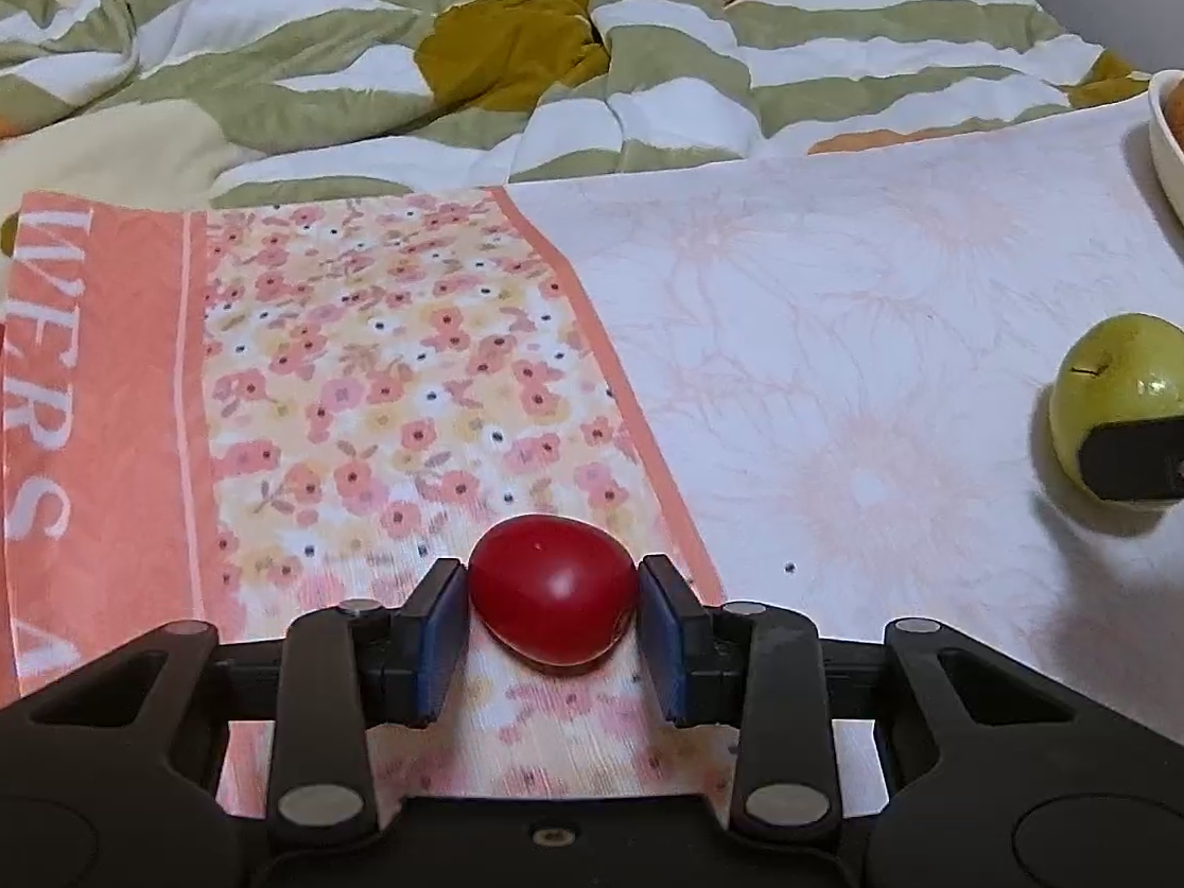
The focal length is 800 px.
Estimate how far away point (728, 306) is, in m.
0.223
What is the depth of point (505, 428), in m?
0.196
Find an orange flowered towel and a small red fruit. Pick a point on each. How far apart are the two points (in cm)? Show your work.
Orange flowered towel: at (244, 421), depth ≈ 19.4 cm
Small red fruit: at (551, 579), depth ≈ 14.5 cm
Offset across the image ≈ 8.4 cm
Depth offset = 19.4 - 14.5 = 4.9 cm
Distance = √(offset across the image² + depth offset²) = √(8.4² + 4.9²) = 9.7 cm
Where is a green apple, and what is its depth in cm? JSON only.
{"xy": [1134, 364], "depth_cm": 16.3}
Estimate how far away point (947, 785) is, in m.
0.060
